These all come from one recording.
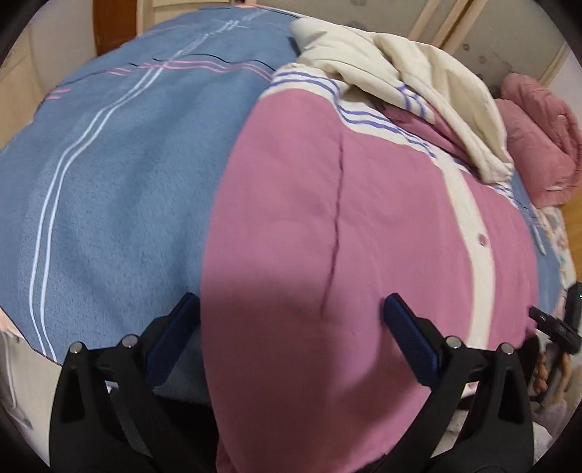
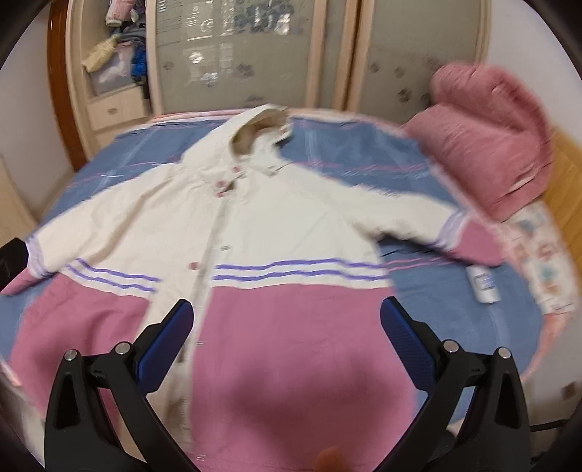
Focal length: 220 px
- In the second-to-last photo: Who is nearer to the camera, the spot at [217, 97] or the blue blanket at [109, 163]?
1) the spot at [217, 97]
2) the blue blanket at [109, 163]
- 2) the blue blanket at [109, 163]
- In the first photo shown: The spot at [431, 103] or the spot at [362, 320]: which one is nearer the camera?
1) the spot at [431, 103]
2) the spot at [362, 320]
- 2) the spot at [362, 320]
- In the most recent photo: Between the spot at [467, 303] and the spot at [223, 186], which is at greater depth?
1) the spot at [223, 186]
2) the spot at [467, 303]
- 1) the spot at [223, 186]
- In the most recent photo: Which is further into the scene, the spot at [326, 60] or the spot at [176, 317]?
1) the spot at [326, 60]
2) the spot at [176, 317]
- 1) the spot at [326, 60]
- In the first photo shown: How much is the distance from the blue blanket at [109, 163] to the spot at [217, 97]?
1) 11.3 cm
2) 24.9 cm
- 1) 11.3 cm
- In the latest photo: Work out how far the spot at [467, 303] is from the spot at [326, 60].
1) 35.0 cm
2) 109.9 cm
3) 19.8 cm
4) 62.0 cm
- 2) 109.9 cm
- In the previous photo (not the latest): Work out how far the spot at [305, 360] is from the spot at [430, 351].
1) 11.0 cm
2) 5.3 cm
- 2) 5.3 cm
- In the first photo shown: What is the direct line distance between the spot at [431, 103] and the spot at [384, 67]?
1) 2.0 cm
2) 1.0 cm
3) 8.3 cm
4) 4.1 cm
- 3) 8.3 cm
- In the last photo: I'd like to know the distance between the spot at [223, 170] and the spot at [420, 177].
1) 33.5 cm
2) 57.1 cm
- 2) 57.1 cm
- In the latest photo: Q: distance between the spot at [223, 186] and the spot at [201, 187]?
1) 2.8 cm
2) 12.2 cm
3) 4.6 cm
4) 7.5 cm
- 3) 4.6 cm
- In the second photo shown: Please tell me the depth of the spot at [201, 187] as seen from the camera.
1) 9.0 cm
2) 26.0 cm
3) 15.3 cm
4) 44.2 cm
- 4) 44.2 cm
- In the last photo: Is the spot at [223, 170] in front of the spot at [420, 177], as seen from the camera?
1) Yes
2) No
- 1) Yes
